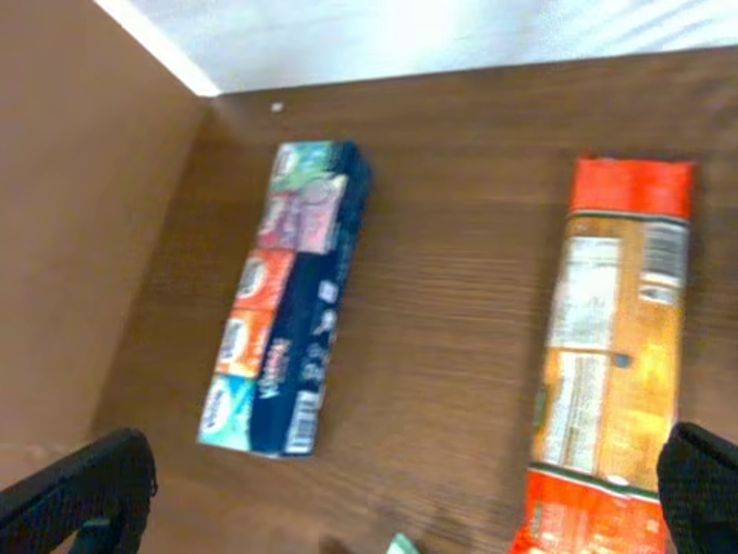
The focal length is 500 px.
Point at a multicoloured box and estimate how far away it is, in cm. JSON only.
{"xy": [289, 300], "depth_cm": 39.0}
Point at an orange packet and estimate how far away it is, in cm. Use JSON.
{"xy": [632, 370], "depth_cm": 31.5}
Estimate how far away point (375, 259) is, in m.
0.453
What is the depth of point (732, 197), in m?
0.367
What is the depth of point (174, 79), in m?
0.569
